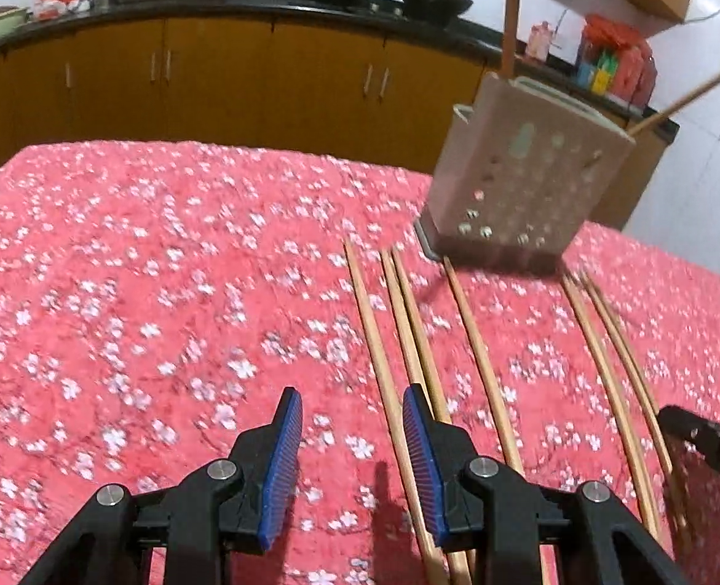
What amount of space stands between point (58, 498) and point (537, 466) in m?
0.234

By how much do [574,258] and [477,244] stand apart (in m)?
0.153

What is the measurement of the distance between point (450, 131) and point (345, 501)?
0.800 feet

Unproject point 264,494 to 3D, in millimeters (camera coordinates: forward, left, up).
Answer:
(71, 20, -43)

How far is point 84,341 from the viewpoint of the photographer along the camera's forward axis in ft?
0.541

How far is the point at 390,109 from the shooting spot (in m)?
1.278

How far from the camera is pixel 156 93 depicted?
1088 millimetres

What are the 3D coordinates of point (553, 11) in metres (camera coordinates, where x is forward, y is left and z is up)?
(1.422, -1.042, 1.511)

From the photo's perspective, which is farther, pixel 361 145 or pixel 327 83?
pixel 361 145

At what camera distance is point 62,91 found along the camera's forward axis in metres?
0.964

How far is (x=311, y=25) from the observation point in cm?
102.6

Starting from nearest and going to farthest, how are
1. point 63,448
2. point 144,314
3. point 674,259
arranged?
1. point 63,448
2. point 144,314
3. point 674,259

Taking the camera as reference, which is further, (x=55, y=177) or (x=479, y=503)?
(x=55, y=177)

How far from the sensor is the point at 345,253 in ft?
0.877

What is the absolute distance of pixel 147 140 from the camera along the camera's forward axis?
3.961ft

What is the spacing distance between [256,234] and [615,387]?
283 mm

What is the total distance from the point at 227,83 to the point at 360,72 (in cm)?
46.5

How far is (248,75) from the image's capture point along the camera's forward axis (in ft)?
3.664

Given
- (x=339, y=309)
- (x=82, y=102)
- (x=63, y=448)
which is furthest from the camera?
(x=82, y=102)

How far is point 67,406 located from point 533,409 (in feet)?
0.825

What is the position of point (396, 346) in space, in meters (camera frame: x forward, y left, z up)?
(0.215, -0.021, -0.030)

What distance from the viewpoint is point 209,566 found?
1.91 inches

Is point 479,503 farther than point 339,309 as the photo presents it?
No
